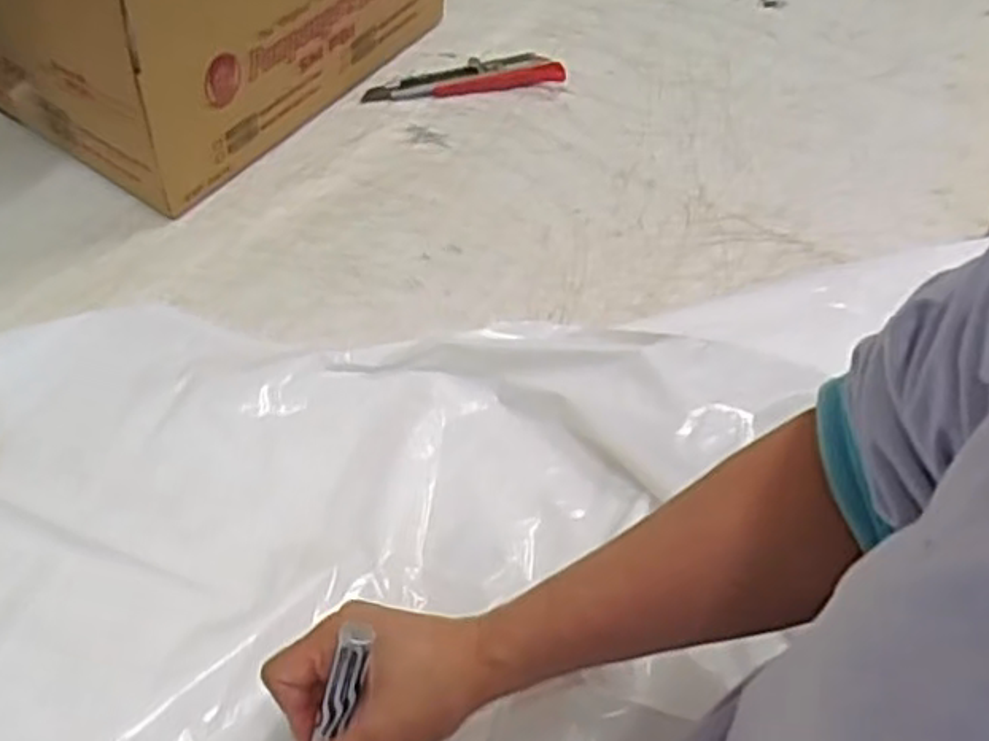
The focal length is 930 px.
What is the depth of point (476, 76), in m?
0.807
